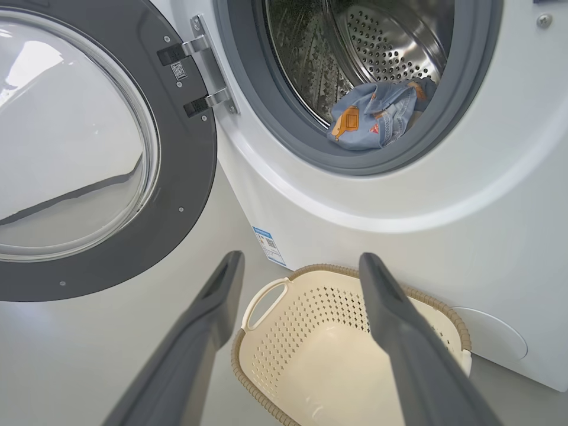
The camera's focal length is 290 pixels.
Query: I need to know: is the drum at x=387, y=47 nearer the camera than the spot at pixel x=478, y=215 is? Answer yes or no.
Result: no
